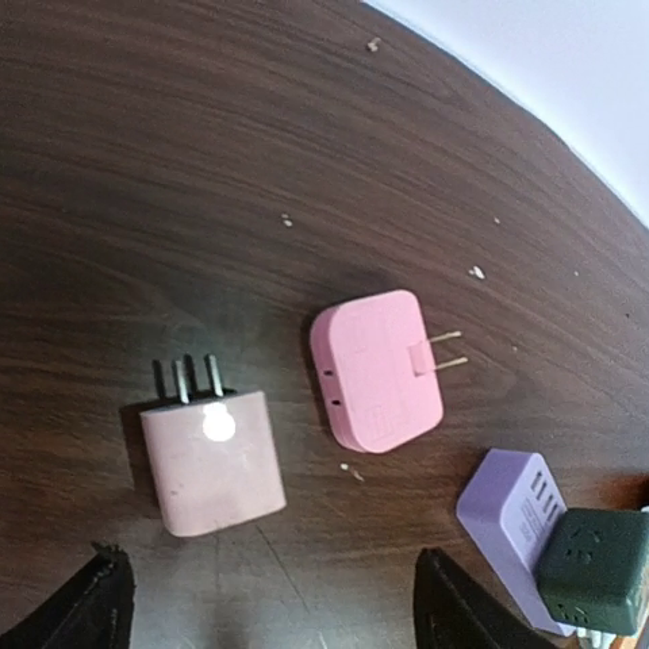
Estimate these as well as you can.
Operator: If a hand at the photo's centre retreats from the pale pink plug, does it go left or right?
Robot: right
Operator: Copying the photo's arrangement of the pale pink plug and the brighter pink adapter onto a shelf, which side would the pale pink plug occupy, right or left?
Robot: left
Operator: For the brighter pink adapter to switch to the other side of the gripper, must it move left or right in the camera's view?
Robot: left
